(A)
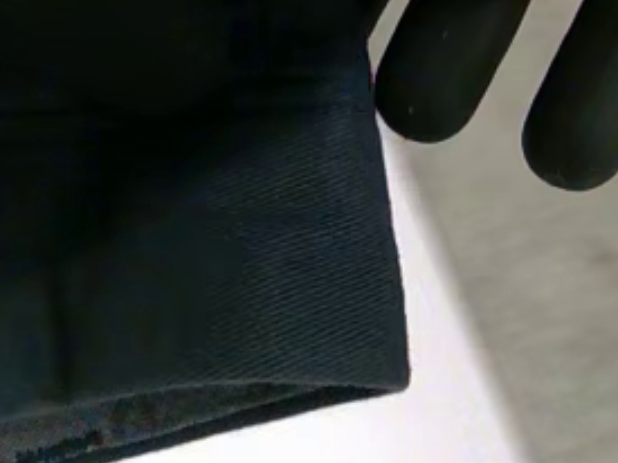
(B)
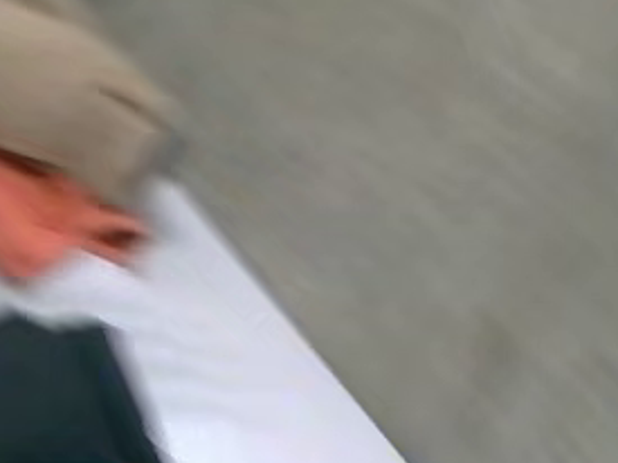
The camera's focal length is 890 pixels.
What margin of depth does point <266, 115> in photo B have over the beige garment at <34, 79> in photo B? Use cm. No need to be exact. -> 23 centimeters
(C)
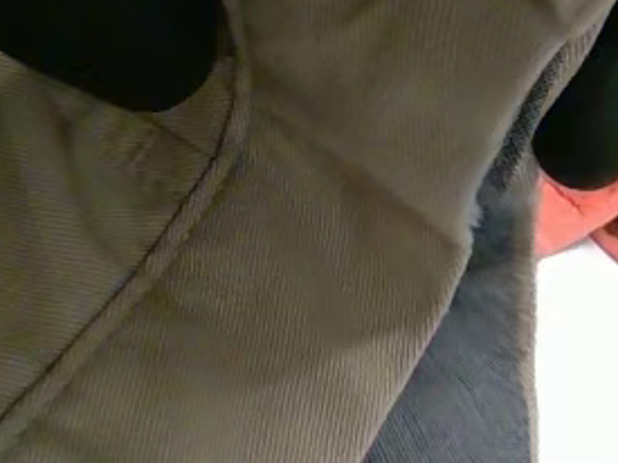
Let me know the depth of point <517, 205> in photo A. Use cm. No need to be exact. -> 60 centimeters
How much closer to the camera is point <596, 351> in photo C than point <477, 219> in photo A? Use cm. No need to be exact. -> 31 centimeters
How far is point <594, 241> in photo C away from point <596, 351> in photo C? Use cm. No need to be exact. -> 10 centimeters
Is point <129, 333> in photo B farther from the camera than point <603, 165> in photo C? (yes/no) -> yes
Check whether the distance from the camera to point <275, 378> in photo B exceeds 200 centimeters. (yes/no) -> no
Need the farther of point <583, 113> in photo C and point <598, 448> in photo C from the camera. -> point <598, 448> in photo C
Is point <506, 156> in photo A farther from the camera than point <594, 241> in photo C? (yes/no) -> yes
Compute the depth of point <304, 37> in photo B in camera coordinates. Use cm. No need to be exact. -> 77 centimeters
